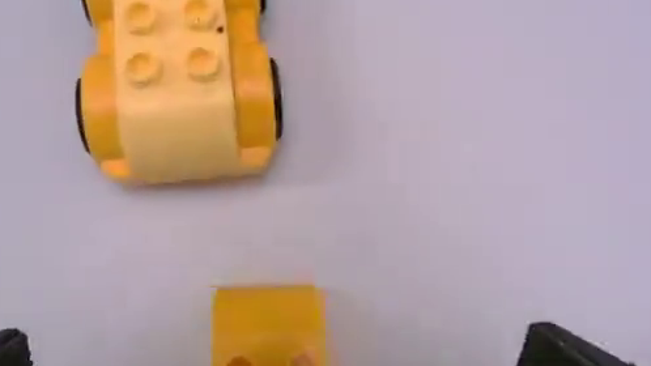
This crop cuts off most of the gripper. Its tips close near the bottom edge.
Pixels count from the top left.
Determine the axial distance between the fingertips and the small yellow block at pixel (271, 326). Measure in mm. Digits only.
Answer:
34
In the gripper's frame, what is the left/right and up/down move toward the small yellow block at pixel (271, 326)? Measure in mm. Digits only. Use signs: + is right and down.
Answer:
-2, 24
